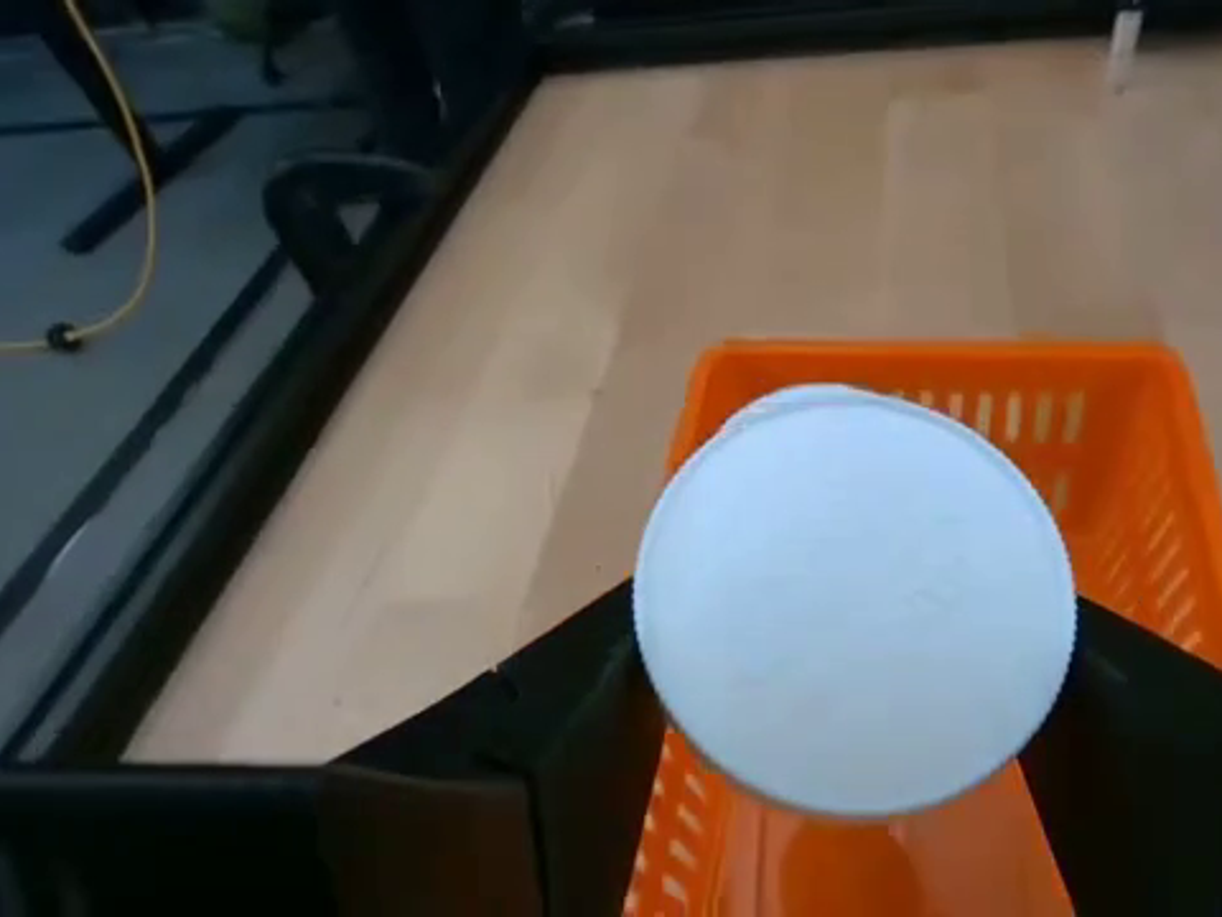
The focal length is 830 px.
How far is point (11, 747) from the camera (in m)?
0.203
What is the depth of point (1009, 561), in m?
0.093
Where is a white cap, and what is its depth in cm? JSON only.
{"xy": [859, 594], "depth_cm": 9.1}
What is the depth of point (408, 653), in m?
0.227
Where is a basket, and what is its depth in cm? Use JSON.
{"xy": [1085, 408], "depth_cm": 19.6}
